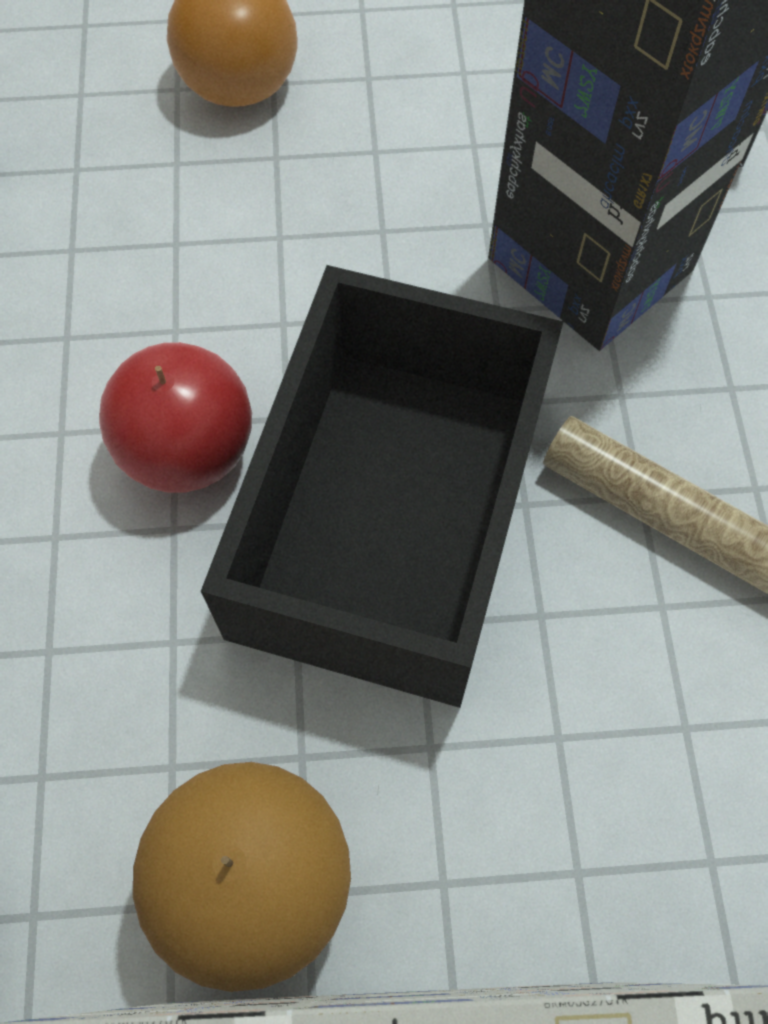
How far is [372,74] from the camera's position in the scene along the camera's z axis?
57.1 centimetres

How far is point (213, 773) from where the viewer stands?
0.365m

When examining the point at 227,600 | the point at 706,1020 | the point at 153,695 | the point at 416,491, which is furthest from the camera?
the point at 416,491

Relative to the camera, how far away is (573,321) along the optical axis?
19.59 inches

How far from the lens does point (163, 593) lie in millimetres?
449

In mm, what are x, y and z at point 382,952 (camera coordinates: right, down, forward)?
(-1, 165, 391)

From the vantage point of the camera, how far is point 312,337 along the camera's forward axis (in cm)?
43.0

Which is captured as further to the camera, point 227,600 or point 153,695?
point 153,695

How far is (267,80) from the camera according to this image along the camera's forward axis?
1.742 ft

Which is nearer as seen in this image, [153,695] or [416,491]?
[153,695]

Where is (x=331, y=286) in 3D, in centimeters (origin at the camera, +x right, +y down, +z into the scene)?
(-2.2, -9.5, 44.0)

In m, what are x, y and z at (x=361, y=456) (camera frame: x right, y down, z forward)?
(-0.010, -0.025, 0.472)

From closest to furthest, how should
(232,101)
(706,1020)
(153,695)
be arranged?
1. (706,1020)
2. (153,695)
3. (232,101)

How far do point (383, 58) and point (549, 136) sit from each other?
7.67 inches

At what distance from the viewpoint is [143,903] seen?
346 millimetres

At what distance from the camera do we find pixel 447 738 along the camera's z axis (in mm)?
423

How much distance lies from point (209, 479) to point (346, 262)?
0.480ft

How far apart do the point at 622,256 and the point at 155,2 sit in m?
0.334

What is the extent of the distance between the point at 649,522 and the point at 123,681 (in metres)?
0.232

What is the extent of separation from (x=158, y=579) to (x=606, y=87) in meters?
0.266

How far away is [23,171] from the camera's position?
544mm

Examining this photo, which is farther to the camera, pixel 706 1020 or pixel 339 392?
pixel 339 392

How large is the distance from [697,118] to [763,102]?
5.8 cm
